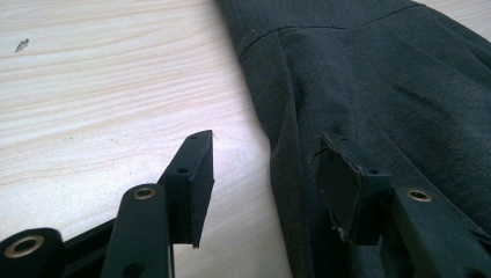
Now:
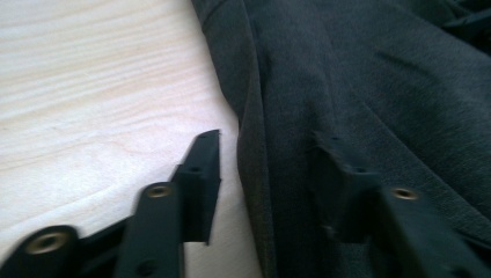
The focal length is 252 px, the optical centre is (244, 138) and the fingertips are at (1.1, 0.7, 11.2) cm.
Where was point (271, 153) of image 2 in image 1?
[304, 170]
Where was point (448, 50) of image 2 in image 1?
[460, 89]
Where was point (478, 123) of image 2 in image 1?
[485, 156]
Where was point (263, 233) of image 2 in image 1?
[300, 239]
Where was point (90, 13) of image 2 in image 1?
[140, 39]
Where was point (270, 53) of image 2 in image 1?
[303, 85]
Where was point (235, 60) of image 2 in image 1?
[271, 89]
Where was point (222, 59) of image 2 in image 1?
[259, 86]
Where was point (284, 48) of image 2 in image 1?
[315, 80]
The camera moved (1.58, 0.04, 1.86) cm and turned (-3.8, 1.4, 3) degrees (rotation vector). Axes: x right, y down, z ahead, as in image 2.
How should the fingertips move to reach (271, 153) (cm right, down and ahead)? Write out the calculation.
Same point in image 1: (304, 170)
Lens distortion: small
Corrected for the turn = (304, 170) rotated by (3.8, -1.4, -3) degrees = (298, 150)
Disparity in x = 298 - 271 = 27 px
Pixels from centre = 298 - 244 = 54 px
Depth = (focal length * move right - pixels from centre * move ahead) / disparity = (252 * 1.58 - 54 * 1.86) / 27 = (398.16 - 100.44) / 27 = 297.72 / 27 = 11.0 cm
Right of the camera = (x - centre x) * depth / focal length = (271 - 244) * 11.0 / 252 = 1.2 cm
Down from the camera = (y - centre y) * depth / focal length = (153 - 138) * 11.0 / 252 = 0.7 cm
Offset = (right, down, depth) - fingertips = (1.2, 0.7, 11.0) - (1.1, 0.7, 11.2) = (0.1, 0.0, -0.2) cm
Between the fingers? yes
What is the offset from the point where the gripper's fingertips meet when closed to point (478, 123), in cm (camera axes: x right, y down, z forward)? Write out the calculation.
Same point in image 1: (485, 156)
Lens distortion: small
Corrected for the turn = (485, 156) rotated by (3.8, -1.4, -3) degrees = (473, 127)
Disparity in x = 473 - 478 = -5 px, too small to triangulate
Depth by eye ~ 14.0 cm
Right of the camera ~ 13.2 cm
Down from the camera ~ -0.8 cm
Offset = (right, down, depth) - fingertips = (13.2, -0.8, 14.0) - (1.1, 0.7, 11.2) = (12.1, -1.5, 2.8) cm
Between the fingers? no
